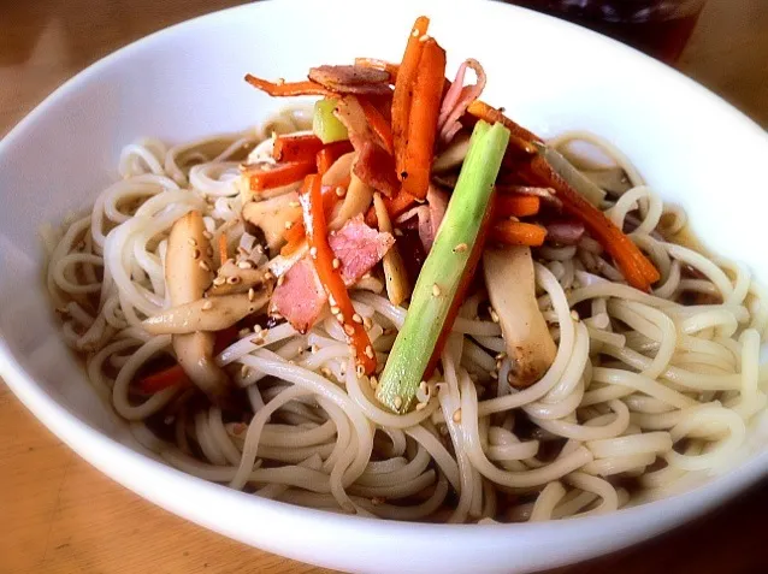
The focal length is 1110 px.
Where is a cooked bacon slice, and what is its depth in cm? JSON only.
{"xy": [306, 279], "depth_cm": 24.7}
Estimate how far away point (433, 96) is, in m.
0.253
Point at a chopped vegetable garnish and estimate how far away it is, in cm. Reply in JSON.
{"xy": [444, 271], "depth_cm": 23.7}
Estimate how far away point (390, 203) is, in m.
0.253
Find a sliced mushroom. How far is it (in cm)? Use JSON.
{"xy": [189, 291], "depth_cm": 25.9}
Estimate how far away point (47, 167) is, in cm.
27.4
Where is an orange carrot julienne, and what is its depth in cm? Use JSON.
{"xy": [332, 272], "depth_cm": 24.3}
